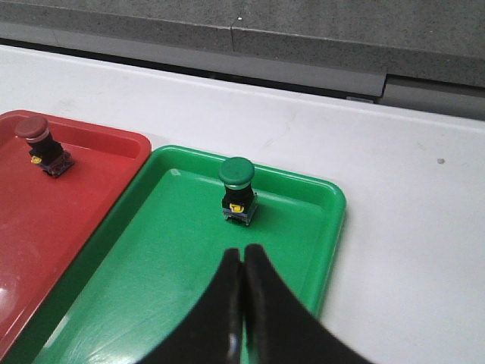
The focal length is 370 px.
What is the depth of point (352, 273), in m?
0.380
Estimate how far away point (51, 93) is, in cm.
63.4
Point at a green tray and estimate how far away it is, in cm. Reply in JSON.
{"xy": [167, 231], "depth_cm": 42.7}
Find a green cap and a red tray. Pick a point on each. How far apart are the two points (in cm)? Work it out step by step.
Green cap: at (236, 172), depth ≈ 37.8 cm
Red tray: at (49, 215), depth ≈ 45.6 cm
Gap in the image plane ≈ 23.3 cm
Depth gap = 45.6 - 37.8 = 7.8 cm
Distance = √(gap in the image plane² + depth gap²) = √(23.3² + 7.8²) = 24.6 cm
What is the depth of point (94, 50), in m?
0.686
